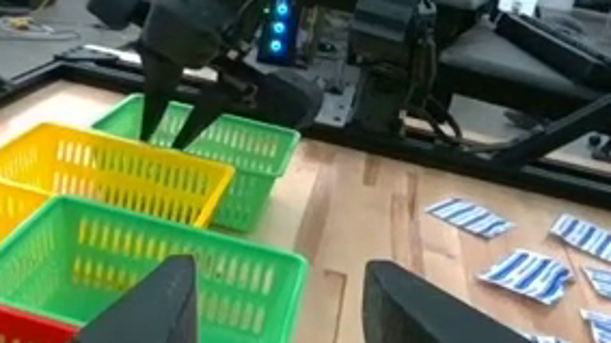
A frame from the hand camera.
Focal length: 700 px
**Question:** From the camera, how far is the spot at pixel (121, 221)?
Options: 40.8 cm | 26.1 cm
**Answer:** 40.8 cm

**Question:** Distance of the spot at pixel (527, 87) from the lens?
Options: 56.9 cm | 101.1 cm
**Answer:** 101.1 cm

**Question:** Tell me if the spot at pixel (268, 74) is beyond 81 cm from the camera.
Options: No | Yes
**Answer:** No

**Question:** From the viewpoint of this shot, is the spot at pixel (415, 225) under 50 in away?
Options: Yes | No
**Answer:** Yes

